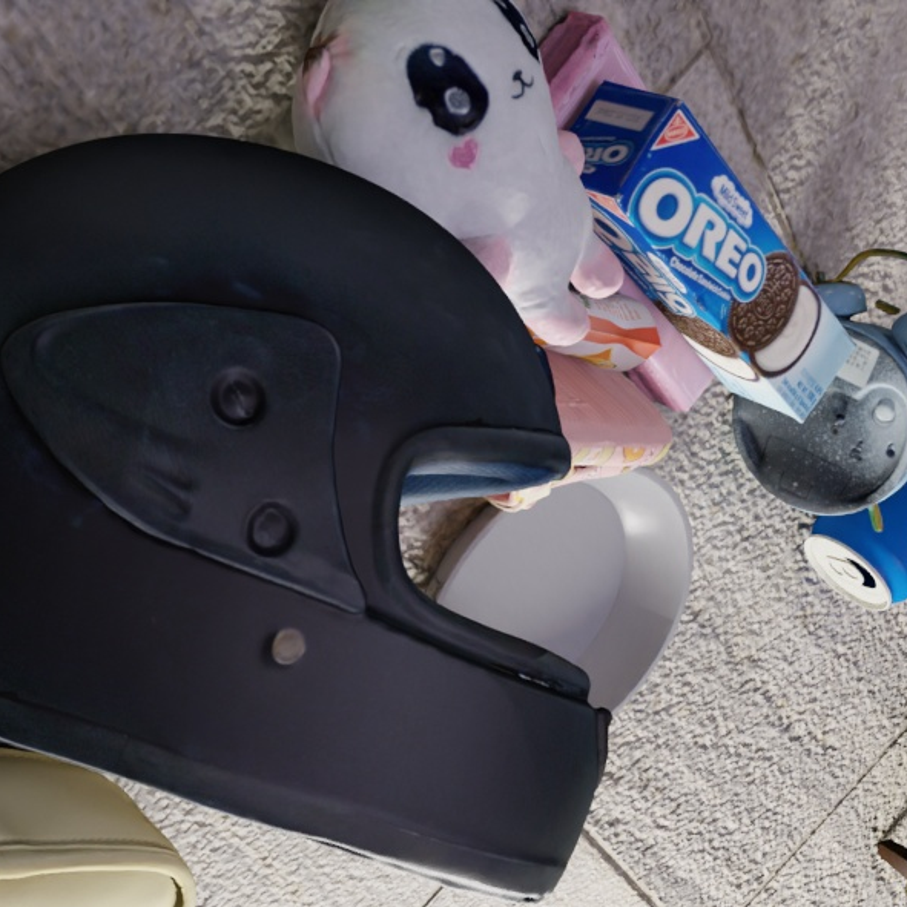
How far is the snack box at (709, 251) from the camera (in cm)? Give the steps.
Edge pixels: (591, 92), (815, 408)
Physical size ~ 19.9 cm
Size in pixels = sqrt((815 - 591)**2 + (408 - 92)**2) = 387 px
Focal length ~ 1410 px
Distance = focal length * physical size / size in pixels = 1410 * 19.9 / 387 = 72.5 cm
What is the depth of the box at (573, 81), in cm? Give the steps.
Edge pixels: (572, 10), (687, 411)
Physical size ~ 22.2 cm
Size in pixels = sqrt((687 - 572)**2 + (411 - 10)**2) = 417 px
Distance = focal length * physical size / size in pixels = 1410 * 22.2 / 417 = 75.1 cm
